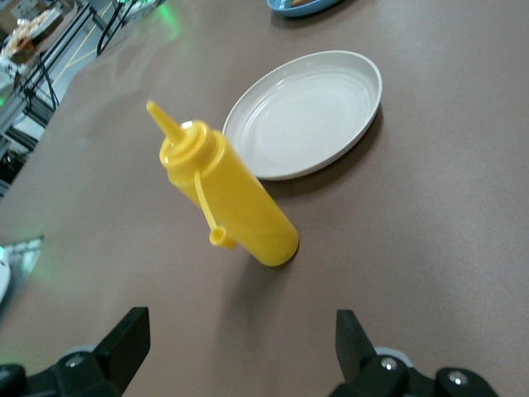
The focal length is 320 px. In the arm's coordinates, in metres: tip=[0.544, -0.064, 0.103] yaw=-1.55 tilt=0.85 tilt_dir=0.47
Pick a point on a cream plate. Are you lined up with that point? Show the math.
Cream plate: pixel (304, 115)
Spot straight below the gripper: (314, 352)
Offset right in the image ≈ 0.016 m (measured parallel to the ground, though from here the point appears left of the landing spot)
Offset up in the image ≈ 0.265 m
Image right, in the arm's axes = (cos(yaw), sin(yaw)) = (cos(-1.55), sin(-1.55)) = (0.021, -1.000)
Image up, in the arm's axes = (-sin(yaw), cos(yaw)) = (1.000, 0.021)
Move = offset right × image right + offset up × image up = 0.016 × (0.021, -1.000) + 0.265 × (1.000, 0.021) = (0.265, -0.010) m
Target = tip + move = (0.544, -0.064) + (0.265, -0.010) = (0.809, -0.074) m
Distance to move = √(0.265² + (-0.010)²) = 0.265 m
Lined up (within 0.02 m)? 0.265 ≥ 0.02, so no
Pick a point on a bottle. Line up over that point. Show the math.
Bottle: pixel (229, 197)
Spot straight below the gripper: (314, 352)
Offset right in the image ≈ -0.015 m
Offset up in the image ≈ 0.082 m
Image right, in the arm's axes = (cos(yaw), sin(yaw)) = (cos(-1.55), sin(-1.55)) = (0.021, -1.000)
Image up, in the arm's axes = (-sin(yaw), cos(yaw)) = (1.000, 0.021)
Move = offset right × image right + offset up × image up = -0.015 × (0.021, -1.000) + 0.082 × (1.000, 0.021) = (0.082, 0.017) m
Target = tip + move = (0.544, -0.064) + (0.082, 0.017) = (0.626, -0.047) m
Distance to move = √(0.082² + 0.017²) = 0.084 m
Already lined up (within 0.02 m)? 0.084 ≥ 0.02, so no
